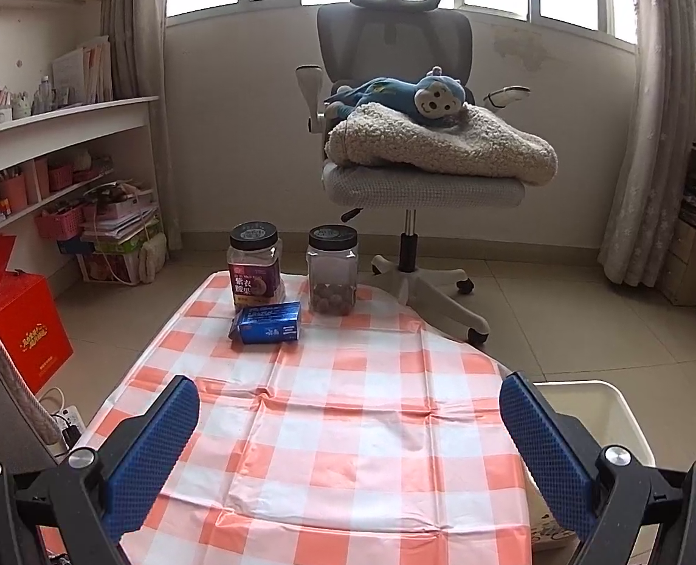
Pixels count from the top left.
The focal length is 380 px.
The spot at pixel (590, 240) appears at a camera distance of 152.2 centimeters.
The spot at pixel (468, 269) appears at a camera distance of 153.6 centimeters.
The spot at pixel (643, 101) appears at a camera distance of 99.3 centimeters.
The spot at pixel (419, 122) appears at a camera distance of 81.2 centimeters.
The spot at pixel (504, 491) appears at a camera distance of 38.8 centimeters.
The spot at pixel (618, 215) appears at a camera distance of 128.2 centimeters.
